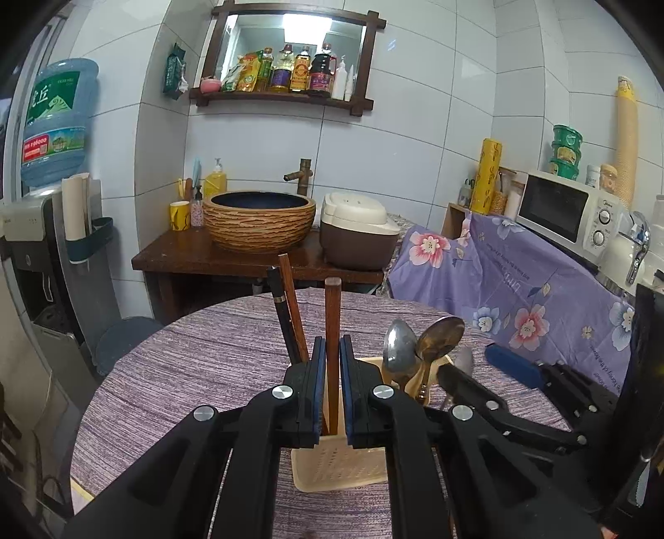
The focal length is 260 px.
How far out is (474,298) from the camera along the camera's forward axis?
2.818ft

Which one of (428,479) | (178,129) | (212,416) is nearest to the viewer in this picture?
(428,479)

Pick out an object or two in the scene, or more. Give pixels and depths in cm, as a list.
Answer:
- wooden chopstick (332, 315): 11.4 cm

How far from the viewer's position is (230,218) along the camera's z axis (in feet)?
2.137

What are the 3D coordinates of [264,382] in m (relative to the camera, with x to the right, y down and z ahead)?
(-0.099, 0.150, 0.336)

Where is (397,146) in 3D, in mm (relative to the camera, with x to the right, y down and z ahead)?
(295, -600, 1020)

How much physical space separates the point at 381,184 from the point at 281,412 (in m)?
1.154

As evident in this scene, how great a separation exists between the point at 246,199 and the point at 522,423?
3.278ft

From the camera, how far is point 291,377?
8.9cm

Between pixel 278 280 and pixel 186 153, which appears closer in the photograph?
pixel 278 280

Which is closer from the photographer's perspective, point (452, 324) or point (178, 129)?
point (452, 324)

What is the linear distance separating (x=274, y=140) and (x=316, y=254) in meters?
0.558

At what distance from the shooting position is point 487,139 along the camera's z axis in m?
0.864

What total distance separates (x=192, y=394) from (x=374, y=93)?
1203 mm

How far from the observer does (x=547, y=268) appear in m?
0.606

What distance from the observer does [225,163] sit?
0.944 m

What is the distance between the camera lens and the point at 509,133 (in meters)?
0.888

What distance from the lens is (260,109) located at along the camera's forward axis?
862 mm
